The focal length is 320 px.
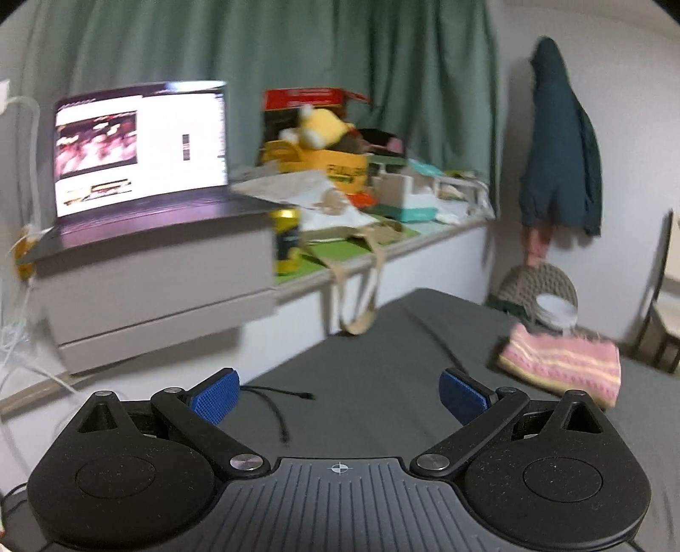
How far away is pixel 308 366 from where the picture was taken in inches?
21.34

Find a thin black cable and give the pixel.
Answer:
(276, 408)

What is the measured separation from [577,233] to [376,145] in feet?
3.83

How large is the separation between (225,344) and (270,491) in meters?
0.43

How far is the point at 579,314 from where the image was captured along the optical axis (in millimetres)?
1445

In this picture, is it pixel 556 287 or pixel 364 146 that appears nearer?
pixel 364 146

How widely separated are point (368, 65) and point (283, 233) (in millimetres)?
1310

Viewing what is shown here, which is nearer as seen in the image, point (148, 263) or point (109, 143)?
point (148, 263)

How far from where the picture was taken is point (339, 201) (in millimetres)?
721

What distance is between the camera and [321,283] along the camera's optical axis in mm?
548

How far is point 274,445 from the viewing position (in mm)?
381

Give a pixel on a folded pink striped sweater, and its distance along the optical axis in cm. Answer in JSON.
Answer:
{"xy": [561, 367], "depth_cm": 46.5}

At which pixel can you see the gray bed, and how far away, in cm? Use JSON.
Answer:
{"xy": [382, 382], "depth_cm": 50.8}

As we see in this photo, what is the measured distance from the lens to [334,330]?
25.13 inches

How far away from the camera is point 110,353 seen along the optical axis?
27.9cm

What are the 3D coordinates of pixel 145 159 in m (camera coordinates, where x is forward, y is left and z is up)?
(0.398, 0.301, 0.215)

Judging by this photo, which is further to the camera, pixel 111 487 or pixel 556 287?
pixel 556 287

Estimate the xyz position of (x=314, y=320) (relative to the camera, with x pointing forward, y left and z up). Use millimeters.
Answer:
(587, 44, -44)

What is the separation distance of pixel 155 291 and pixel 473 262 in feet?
4.32

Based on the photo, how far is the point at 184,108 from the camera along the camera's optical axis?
1.344ft
